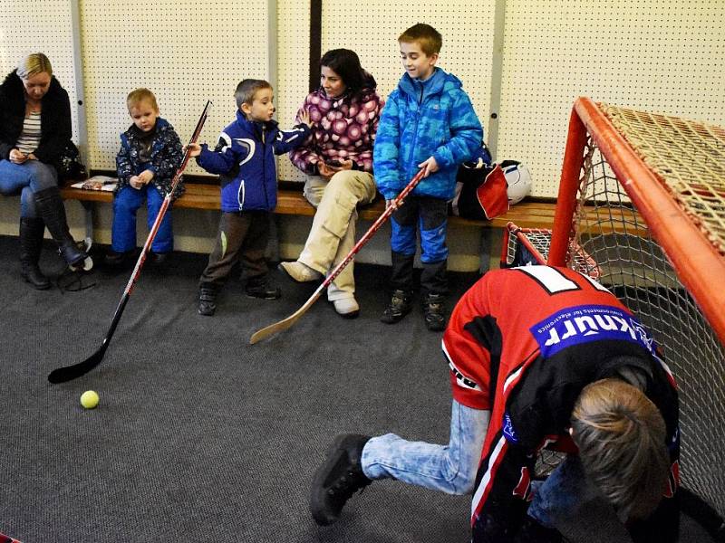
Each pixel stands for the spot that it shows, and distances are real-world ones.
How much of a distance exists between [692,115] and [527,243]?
4.69ft

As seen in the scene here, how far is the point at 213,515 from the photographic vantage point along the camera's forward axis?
6.20 feet

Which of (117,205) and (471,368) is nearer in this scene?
(471,368)

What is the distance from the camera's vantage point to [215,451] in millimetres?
2178

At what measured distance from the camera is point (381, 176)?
10.2ft

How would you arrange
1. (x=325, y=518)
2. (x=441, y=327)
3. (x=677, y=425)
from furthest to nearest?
(x=441, y=327), (x=325, y=518), (x=677, y=425)

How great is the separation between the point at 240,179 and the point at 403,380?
1205mm

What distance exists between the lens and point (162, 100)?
3885 mm

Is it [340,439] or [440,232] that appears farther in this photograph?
[440,232]

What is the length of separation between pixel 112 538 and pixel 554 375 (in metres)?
1.23

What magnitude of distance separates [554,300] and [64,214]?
2.97 metres

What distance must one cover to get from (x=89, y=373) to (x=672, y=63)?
2.89 metres

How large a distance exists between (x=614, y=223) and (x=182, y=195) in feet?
6.80

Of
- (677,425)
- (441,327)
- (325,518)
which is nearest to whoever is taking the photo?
(677,425)

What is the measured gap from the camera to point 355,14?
3562mm

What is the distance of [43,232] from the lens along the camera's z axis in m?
3.59

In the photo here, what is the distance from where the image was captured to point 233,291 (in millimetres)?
3494

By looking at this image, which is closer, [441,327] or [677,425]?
[677,425]

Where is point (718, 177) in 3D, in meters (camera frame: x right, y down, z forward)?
(0.53, -0.14, 1.07)

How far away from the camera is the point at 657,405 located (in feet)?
3.93

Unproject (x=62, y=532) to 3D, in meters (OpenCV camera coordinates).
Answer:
(-0.75, 0.66, 1.81)

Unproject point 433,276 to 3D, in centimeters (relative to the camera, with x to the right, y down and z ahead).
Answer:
(32, 2, 320)

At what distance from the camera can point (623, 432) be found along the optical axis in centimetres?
105
